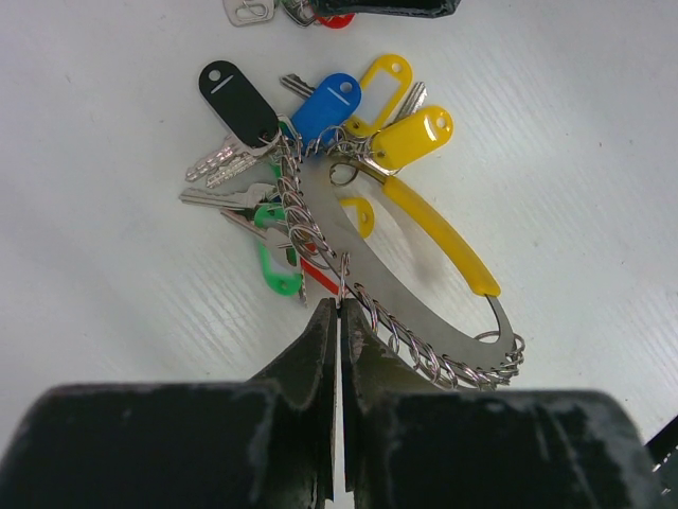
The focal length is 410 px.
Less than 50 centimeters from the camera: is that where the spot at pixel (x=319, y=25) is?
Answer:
Yes
